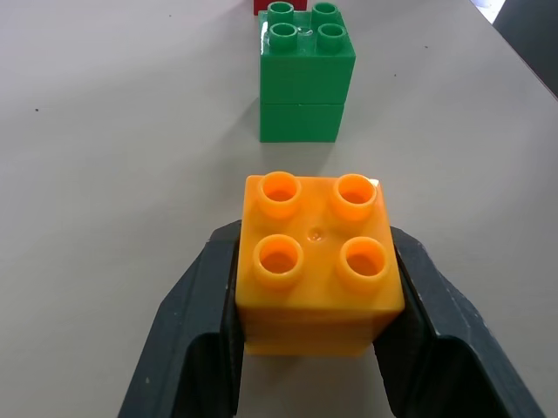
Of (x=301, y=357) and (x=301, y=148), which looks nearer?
(x=301, y=357)

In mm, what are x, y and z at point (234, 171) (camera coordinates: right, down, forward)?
(-17, -14, 129)

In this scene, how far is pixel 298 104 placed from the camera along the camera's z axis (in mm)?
128

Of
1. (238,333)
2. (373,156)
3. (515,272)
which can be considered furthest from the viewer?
(373,156)

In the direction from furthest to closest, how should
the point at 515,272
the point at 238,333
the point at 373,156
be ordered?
the point at 373,156, the point at 515,272, the point at 238,333

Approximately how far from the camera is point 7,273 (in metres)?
0.10

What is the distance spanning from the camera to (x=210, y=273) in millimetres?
68

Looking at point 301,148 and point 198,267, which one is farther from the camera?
point 301,148

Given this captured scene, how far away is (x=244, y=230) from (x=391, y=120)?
0.10 m

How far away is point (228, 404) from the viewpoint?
6.7cm

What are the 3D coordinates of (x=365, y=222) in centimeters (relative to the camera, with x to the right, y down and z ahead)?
(1.9, 0.3, 7.5)

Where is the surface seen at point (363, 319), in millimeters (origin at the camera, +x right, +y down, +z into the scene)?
(16, 21, 67)

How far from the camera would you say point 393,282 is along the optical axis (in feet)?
0.22

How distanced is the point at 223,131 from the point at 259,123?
0.02 meters

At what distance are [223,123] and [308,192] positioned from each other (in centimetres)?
7.9

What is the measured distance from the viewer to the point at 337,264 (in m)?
0.07

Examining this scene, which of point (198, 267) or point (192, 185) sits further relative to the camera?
point (192, 185)

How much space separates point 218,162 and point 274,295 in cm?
7.9

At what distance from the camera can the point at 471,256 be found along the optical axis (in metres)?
0.10

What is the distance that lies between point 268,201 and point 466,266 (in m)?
0.06

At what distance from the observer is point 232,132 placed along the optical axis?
0.14 m

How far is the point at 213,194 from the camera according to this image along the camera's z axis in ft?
0.40
